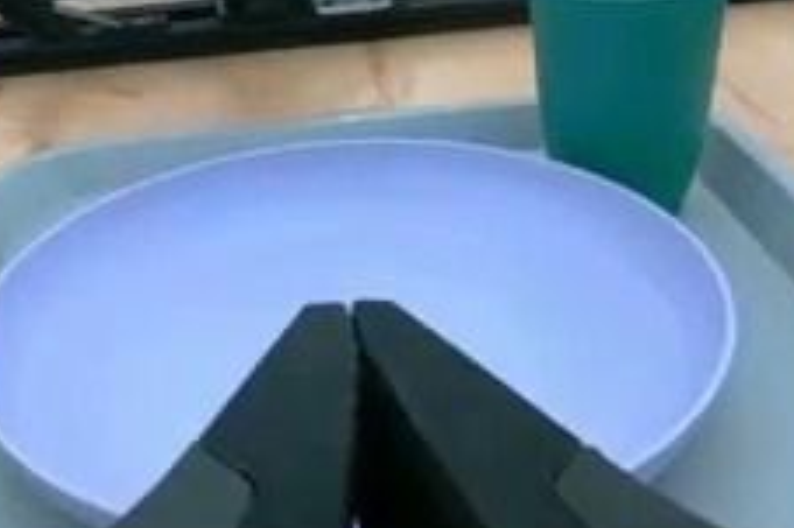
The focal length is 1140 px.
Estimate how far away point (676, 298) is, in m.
0.394
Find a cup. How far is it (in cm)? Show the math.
Position in the image: (627, 5)
Opposite edges: (535, 61), (712, 87)
Size in the image = sqrt((712 - 535)^2 + (87 - 61)^2) = 179 px
Real size ≈ 7.1 cm
Depth = focal length * real size / size in the image = 1140 * 7.1 / 179 = 45.2 cm
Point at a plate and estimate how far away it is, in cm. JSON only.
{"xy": [550, 270], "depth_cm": 43.7}
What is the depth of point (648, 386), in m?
0.362
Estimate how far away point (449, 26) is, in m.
0.740
